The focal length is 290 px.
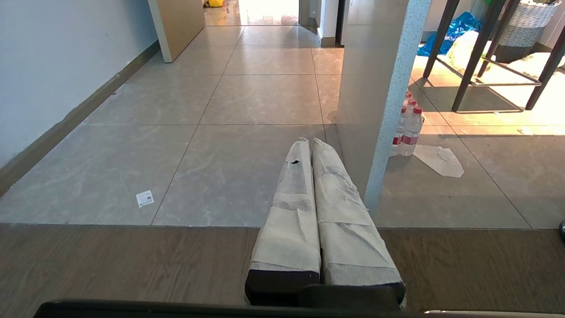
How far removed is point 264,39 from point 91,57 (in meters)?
1.397

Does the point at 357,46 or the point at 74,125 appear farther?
the point at 74,125

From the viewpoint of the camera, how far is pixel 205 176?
111.6 cm

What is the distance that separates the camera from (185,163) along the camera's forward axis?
1.180 m

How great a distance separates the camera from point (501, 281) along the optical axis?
0.783m

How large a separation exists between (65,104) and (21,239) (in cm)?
72.6

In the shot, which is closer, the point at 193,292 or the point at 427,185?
the point at 193,292

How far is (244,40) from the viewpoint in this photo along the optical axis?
2457 mm

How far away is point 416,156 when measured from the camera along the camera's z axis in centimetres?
119.5

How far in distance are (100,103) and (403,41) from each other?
1.616 meters

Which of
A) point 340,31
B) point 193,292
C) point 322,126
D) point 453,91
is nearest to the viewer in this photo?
point 193,292

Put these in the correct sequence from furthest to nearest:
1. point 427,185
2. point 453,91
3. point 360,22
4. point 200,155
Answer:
point 453,91
point 200,155
point 427,185
point 360,22

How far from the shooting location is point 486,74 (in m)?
1.824

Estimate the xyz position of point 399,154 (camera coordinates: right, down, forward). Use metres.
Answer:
(0.490, -0.044, 1.188)

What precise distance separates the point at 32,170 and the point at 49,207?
0.289 meters

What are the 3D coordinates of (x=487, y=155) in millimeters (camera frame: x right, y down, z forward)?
(869, -41, 1194)

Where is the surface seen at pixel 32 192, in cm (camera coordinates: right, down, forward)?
(-92.3, 10.3, 106.1)

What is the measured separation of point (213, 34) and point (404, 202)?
2362 mm

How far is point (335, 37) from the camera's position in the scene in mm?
2260

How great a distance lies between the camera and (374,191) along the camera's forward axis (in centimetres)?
82.9

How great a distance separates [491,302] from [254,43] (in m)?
2.280

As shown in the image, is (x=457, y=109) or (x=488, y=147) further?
(x=457, y=109)

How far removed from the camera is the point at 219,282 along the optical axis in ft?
2.581
